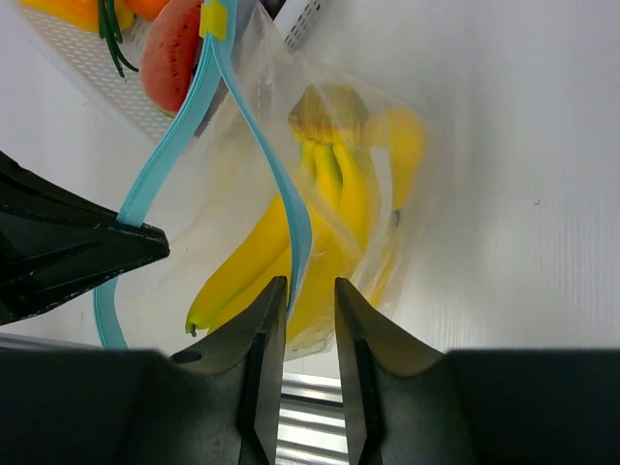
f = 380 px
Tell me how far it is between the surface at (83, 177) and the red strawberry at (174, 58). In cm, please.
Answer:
I'd say 25 cm.
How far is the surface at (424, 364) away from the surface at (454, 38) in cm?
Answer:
About 36 cm.
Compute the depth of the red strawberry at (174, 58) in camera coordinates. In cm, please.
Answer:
It's 39 cm away.
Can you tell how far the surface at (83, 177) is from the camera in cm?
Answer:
Its depth is about 52 cm.
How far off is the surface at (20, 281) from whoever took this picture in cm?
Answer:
Approximately 19 cm.
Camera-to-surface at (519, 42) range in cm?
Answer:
The camera is 33 cm from the surface at (519, 42).
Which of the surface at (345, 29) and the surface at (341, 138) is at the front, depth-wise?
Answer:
The surface at (341, 138) sits closer.
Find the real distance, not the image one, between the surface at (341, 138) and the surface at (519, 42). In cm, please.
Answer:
About 20 cm, straight-line.
